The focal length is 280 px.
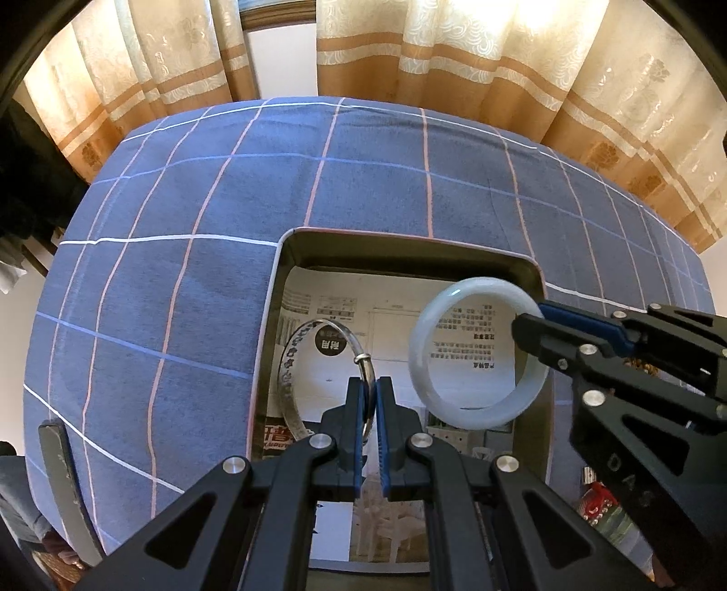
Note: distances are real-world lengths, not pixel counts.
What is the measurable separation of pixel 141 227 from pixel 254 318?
0.160 metres

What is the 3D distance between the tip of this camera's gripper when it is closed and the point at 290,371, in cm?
4.6

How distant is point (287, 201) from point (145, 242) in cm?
13.4

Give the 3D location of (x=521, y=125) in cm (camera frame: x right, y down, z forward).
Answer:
(38.7, -46.6, 49.9)

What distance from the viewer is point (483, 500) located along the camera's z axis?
0.060m

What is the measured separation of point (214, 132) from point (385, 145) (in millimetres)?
188

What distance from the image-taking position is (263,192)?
0.198 meters

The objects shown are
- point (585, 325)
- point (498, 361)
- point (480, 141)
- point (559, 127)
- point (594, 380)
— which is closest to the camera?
point (594, 380)

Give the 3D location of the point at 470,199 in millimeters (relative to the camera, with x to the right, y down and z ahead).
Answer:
(88, -95, 210)

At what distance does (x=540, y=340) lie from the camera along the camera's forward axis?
0.108m

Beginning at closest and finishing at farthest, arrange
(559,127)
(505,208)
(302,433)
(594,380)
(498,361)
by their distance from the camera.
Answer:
1. (594,380)
2. (302,433)
3. (498,361)
4. (505,208)
5. (559,127)

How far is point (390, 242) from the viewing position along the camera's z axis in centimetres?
14.7

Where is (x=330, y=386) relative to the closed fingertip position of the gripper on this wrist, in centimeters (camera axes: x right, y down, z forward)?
(-2.0, 0.8, 2.7)

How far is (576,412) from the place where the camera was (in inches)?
2.46

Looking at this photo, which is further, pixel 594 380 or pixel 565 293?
pixel 565 293

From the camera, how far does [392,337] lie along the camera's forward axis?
0.169 m

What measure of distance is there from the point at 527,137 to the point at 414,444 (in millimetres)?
751

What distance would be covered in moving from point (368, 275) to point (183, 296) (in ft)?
0.433

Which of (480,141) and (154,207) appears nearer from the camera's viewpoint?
(154,207)

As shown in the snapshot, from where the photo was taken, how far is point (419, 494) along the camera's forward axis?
65mm

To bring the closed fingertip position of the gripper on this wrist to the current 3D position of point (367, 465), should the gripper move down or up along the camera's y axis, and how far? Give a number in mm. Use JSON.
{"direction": "down", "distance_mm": 53}

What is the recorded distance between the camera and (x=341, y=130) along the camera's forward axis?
22.5cm

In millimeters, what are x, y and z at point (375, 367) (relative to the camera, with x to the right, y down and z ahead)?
(5, 32, 163)

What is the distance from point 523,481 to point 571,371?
0.053 m

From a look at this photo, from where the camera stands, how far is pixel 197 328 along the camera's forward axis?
0.161 metres

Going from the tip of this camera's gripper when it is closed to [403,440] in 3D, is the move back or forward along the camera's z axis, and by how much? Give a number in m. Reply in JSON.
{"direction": "back", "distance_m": 0.050}
